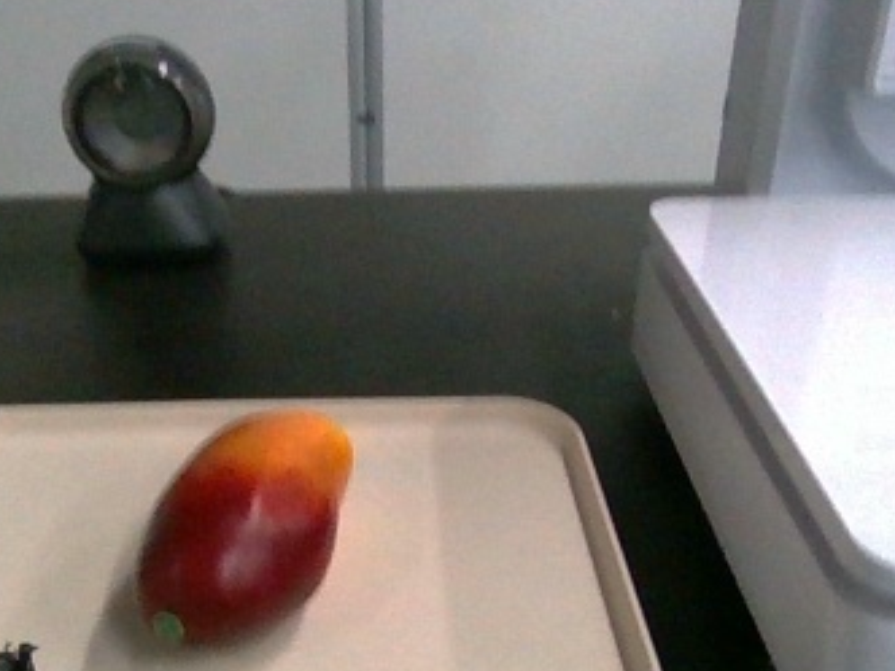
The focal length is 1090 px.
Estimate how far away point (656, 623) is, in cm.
38.8
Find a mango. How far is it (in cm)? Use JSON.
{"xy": [235, 553], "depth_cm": 35.6}
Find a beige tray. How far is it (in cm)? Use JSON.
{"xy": [470, 650], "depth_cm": 37.9}
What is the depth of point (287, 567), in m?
0.366
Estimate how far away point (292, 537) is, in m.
0.370
